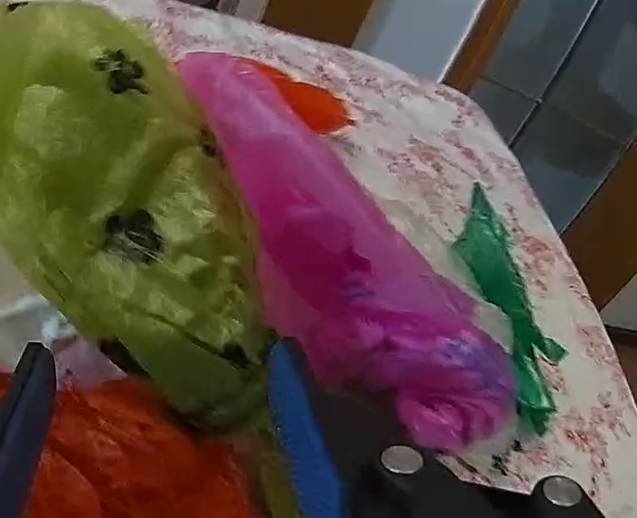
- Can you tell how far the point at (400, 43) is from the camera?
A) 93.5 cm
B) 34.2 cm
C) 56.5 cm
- A)
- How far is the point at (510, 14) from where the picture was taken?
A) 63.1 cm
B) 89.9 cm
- B)
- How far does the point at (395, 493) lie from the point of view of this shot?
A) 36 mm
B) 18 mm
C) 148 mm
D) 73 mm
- D)
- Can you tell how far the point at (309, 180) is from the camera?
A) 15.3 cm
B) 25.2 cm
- A)
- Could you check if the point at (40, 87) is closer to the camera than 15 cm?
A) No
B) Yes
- B)
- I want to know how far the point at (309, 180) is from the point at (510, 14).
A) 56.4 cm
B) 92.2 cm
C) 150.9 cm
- B)
